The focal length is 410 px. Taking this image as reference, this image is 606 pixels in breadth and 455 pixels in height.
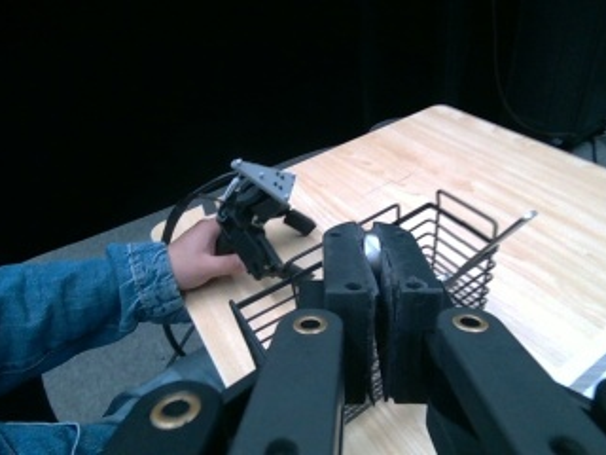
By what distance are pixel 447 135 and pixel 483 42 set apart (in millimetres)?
1138

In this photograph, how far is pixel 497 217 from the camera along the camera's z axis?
528 millimetres

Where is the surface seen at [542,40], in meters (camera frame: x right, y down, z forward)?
(0.870, -0.679, 1.430)

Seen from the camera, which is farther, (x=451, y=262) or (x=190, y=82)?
(x=190, y=82)

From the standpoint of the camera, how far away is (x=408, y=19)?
1533 millimetres

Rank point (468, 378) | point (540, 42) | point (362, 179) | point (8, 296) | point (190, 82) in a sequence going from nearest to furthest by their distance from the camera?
1. point (468, 378)
2. point (8, 296)
3. point (362, 179)
4. point (190, 82)
5. point (540, 42)

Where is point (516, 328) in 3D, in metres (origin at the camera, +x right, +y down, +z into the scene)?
(0.213, 0.102, 0.397)

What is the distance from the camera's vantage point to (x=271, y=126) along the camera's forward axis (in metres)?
1.55

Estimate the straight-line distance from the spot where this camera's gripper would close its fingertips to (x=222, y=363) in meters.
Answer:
0.36

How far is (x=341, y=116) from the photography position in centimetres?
165.9

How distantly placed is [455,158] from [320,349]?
0.65 meters

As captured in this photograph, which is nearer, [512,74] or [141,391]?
[141,391]

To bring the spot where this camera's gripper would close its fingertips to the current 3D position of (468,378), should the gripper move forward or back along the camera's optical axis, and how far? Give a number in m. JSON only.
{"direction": "back", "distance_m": 0.055}

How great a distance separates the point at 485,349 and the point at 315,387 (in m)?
0.03

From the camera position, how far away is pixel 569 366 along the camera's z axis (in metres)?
0.36

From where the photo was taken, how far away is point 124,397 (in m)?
0.51

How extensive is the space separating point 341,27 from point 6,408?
1424 mm

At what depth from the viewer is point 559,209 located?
0.52 m

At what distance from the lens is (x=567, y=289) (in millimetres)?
422

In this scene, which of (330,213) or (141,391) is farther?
(330,213)

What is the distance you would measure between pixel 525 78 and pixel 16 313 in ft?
5.72

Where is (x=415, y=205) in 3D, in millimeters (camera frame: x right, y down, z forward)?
(159, -31, 571)

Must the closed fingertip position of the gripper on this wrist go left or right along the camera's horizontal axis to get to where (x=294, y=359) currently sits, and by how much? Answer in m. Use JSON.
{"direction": "left", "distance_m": 0.018}

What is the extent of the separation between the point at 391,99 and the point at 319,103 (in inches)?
12.98

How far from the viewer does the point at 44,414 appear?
0.54m

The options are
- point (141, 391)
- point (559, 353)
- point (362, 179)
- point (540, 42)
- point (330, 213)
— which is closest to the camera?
point (559, 353)

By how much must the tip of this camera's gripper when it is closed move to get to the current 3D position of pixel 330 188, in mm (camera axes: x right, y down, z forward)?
(27, -66, 524)
